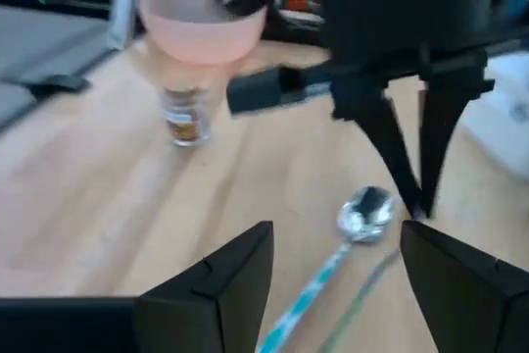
Operator check: the metal spoon located at (366, 214) left or right of TCP? Right
How much reach is still needed along the approach axis to get level with the metal spoon located at (366, 214)? A rough figure will do. 131 millimetres
